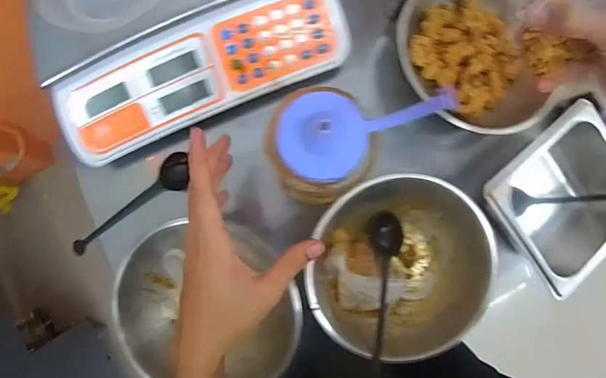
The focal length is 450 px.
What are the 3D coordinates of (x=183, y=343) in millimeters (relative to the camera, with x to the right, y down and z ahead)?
(-95, 117, 321)

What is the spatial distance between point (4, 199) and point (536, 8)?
1310 mm

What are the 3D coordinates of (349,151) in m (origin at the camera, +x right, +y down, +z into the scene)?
(0.031, -0.024, 0.293)

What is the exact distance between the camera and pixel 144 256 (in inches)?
18.06

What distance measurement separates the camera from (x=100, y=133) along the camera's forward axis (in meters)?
0.45

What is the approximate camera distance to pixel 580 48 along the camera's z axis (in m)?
0.25

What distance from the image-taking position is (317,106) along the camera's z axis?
0.29 metres

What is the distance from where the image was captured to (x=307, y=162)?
290mm

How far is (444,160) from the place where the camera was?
558 mm

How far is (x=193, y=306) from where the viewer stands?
318 millimetres

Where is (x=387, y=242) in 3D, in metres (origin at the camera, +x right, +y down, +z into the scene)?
(0.093, 0.060, 0.487)

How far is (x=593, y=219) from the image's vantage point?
49.1 cm

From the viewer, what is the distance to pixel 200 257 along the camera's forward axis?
31.4cm
